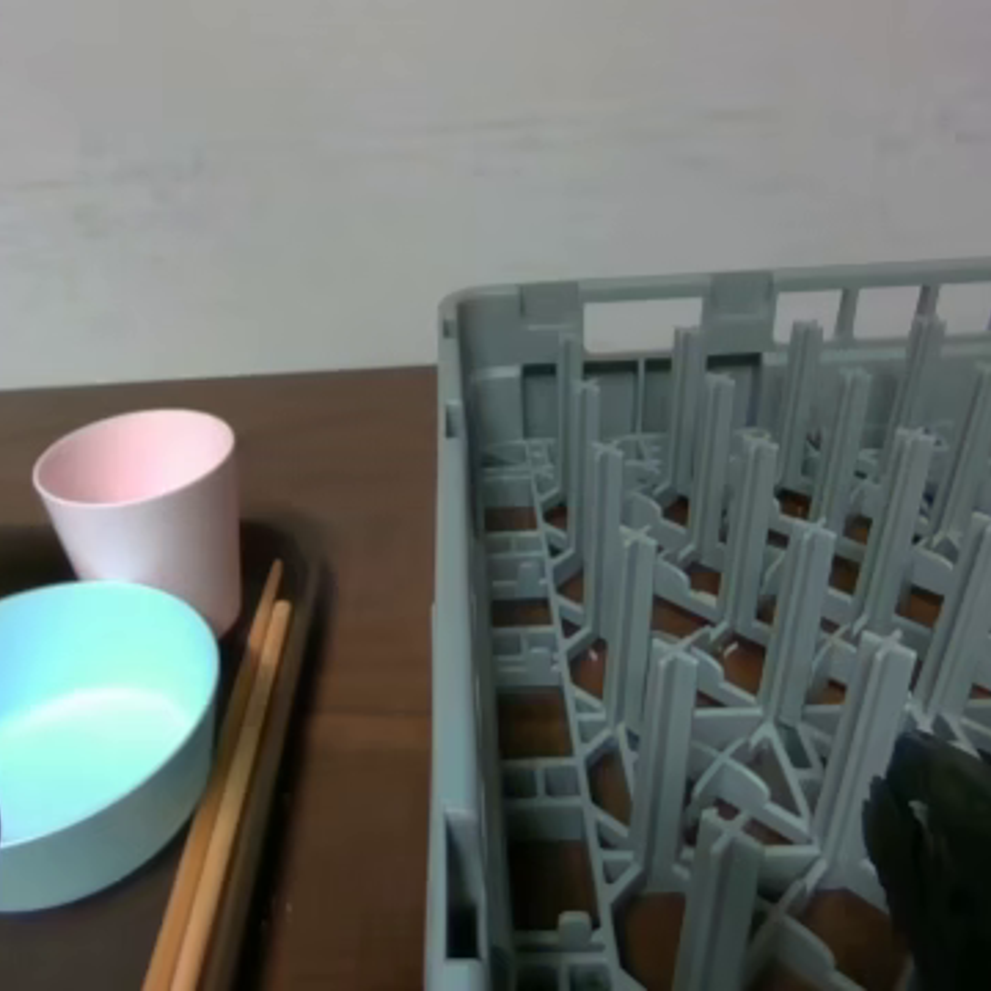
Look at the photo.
Q: With pixel x growing to the right, is the gripper's x-coordinate smaller or larger than the pink cup's in the camera image?
A: Larger.
Q: Which way, right or left, should you tell someone standing in front of the camera and facing it to turn so the pink cup is straight ahead?
A: Right.
